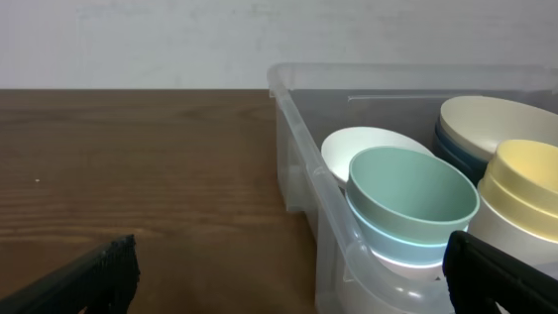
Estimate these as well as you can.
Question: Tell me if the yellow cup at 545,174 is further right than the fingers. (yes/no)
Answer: yes

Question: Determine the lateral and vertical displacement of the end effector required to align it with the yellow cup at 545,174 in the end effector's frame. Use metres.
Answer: 0.208m right and 0.067m down

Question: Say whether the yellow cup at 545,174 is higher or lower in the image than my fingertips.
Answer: higher

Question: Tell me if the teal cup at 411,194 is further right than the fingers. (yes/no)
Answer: yes

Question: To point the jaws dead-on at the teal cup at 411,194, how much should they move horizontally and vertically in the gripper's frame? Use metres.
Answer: 0.092m right and 0.067m down

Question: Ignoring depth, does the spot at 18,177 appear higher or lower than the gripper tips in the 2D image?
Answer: higher

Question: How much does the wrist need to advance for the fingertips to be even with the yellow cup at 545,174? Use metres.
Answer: about 0.144m

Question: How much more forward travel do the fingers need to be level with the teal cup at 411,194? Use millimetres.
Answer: about 118mm

